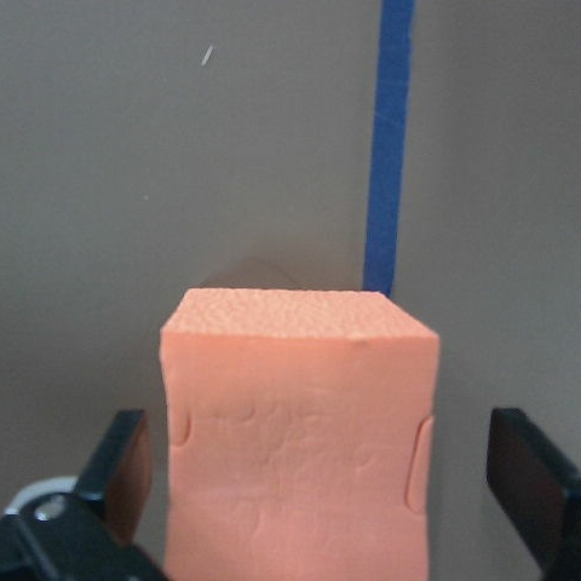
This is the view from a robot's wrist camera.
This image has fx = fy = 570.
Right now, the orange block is 1.8 inches from the gripper tips.
